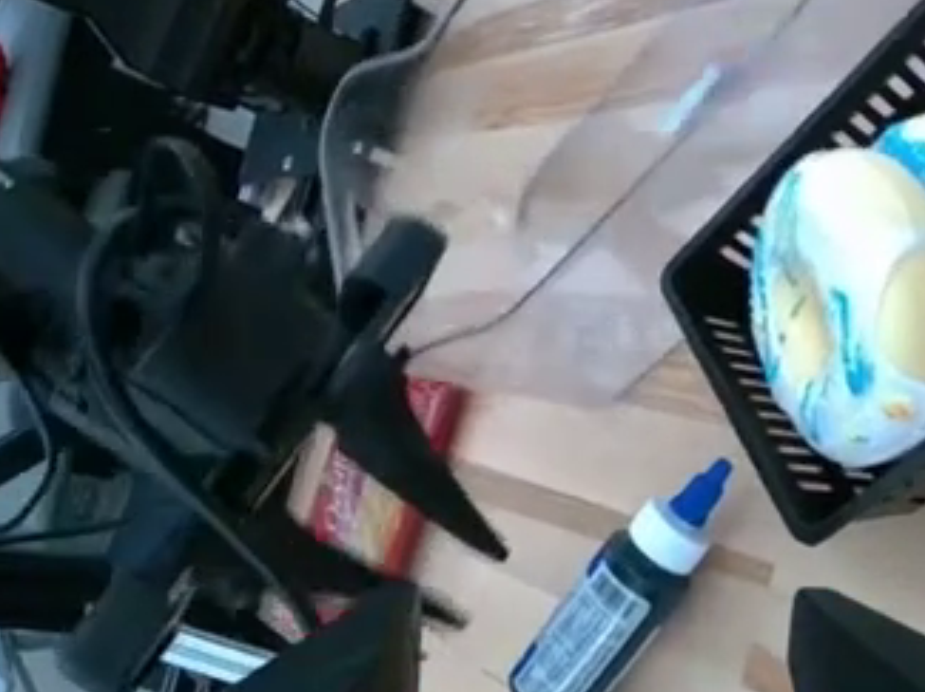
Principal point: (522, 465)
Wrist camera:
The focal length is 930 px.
Q: Output the position of the small bottle minus the position of the fingertips, along camera axes x right, y down, z forward, in mm.
A: (20, 37, 228)
